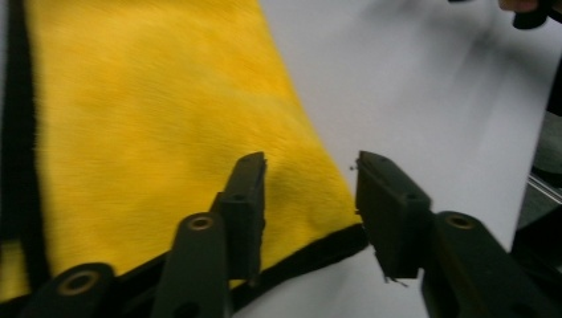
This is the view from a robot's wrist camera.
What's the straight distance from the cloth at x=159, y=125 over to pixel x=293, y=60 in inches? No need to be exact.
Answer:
Approximately 4 inches
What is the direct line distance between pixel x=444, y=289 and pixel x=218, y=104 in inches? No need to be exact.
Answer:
Approximately 5 inches
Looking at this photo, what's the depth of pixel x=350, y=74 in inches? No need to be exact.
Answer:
Approximately 8 inches
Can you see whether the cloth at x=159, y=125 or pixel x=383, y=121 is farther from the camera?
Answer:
Pixel x=383, y=121
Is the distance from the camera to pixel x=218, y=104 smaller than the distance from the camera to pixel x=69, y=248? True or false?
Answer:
False
